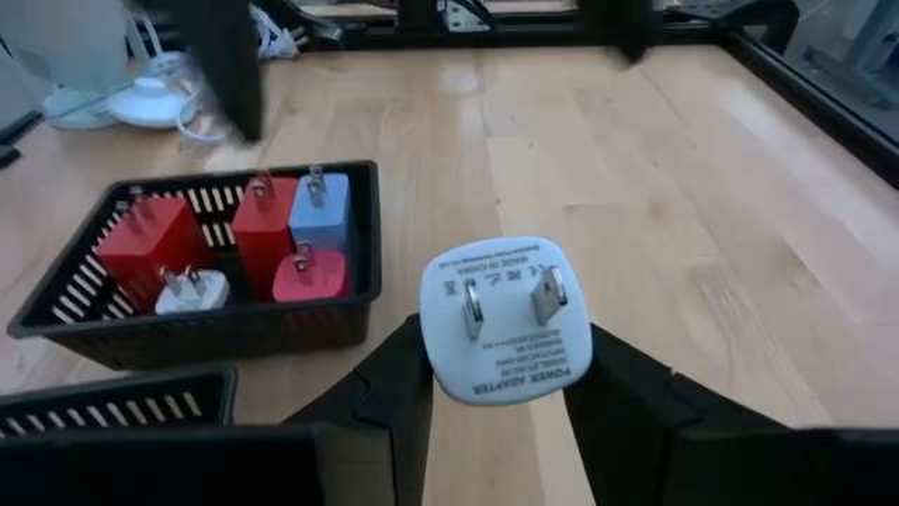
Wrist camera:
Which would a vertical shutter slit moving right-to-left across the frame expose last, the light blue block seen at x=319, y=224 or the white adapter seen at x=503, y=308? the light blue block
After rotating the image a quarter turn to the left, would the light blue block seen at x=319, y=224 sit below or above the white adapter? below
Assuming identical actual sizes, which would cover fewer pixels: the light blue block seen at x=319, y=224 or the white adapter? the light blue block
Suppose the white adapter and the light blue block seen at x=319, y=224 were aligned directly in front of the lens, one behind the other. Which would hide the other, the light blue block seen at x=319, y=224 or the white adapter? the white adapter
